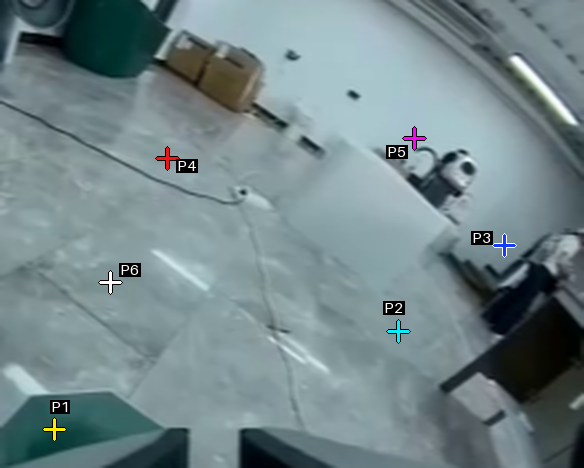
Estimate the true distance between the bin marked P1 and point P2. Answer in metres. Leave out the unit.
1.74
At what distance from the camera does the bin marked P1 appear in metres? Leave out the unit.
0.30
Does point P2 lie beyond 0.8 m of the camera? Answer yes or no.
Yes
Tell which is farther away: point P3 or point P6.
point P3
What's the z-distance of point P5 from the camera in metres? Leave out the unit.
5.24
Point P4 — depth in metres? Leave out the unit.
1.65
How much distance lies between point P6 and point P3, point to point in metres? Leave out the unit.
6.31
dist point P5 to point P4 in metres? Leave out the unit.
4.54
